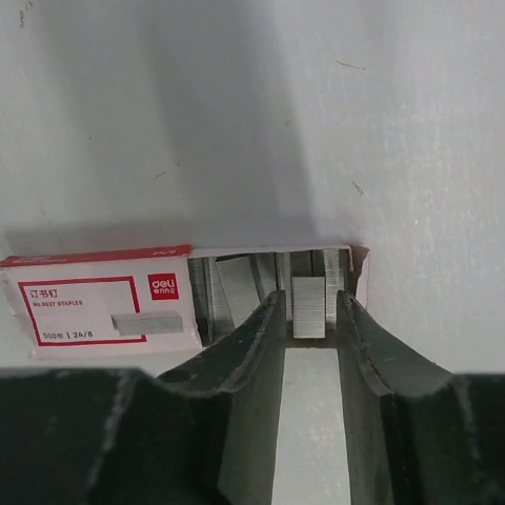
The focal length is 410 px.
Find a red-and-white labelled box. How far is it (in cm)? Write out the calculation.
Location: (114, 302)
Edge pixels: (11, 310), (192, 298)
Span in the image = √((192 − 11)² + (310 − 298)²) = 181 px
Physical span ≈ 6.6 cm
Distance from the camera = focal length × physical span ÷ span in the image = 410 × 6.6 ÷ 181 = 15.0 cm
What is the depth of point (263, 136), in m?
0.138
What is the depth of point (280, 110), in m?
0.135
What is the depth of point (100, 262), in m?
0.142
